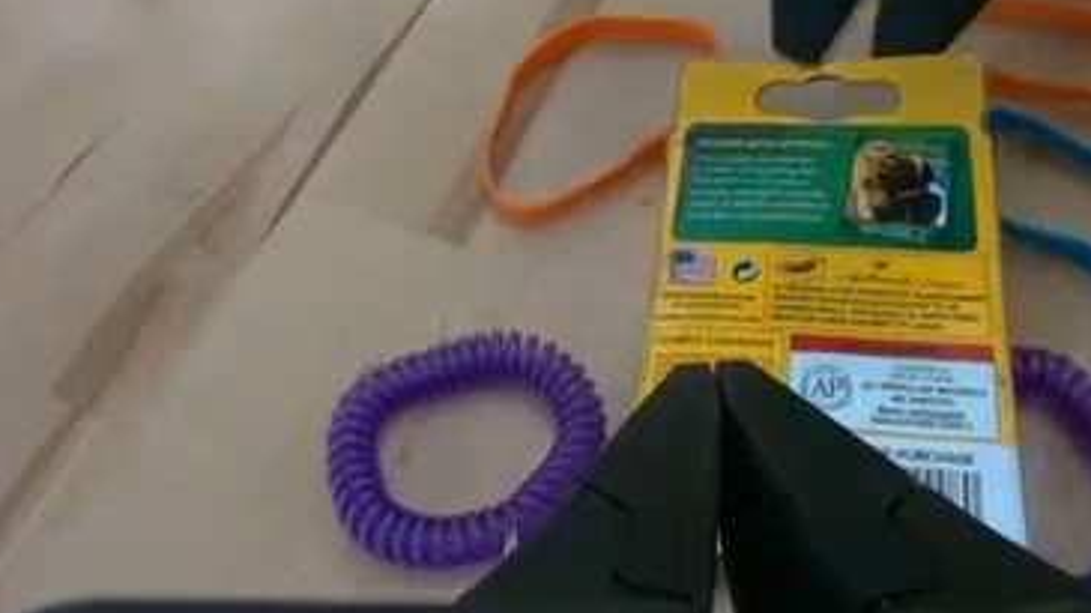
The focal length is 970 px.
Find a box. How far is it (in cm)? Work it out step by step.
Location: (838, 264)
Opposite edges: (651, 303), (1001, 298)
Size in pixels = sqrt((1001 - 651)**2 + (303 - 298)**2) = 350 px
Real size ~ 6.8 cm
Distance from the camera = focal length * real size / size in pixels = 970 * 6.8 / 350 = 18.8 cm
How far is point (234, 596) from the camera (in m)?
0.179
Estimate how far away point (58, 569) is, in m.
0.181
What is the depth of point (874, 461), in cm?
7.9
